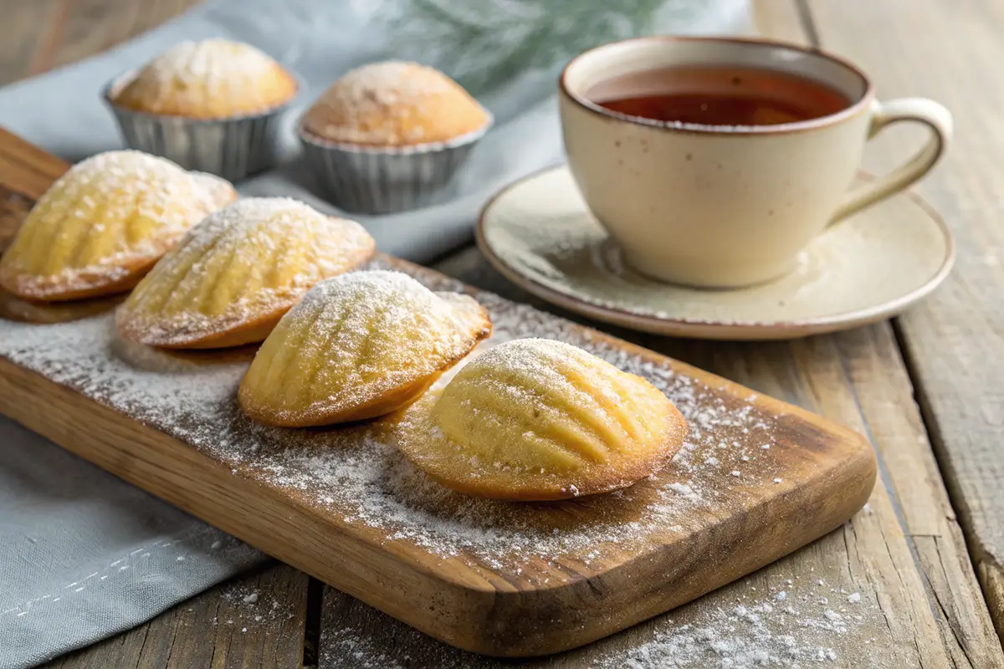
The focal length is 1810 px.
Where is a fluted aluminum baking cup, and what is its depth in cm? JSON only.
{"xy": [386, 171], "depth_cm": 63.3}
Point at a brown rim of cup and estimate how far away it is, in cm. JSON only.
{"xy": [714, 129], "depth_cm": 53.0}
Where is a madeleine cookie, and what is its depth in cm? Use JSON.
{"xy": [540, 426], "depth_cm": 44.1}
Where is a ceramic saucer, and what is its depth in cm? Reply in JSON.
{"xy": [766, 311], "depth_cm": 54.8}
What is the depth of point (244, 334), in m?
0.501
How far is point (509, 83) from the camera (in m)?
0.748
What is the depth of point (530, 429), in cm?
44.1
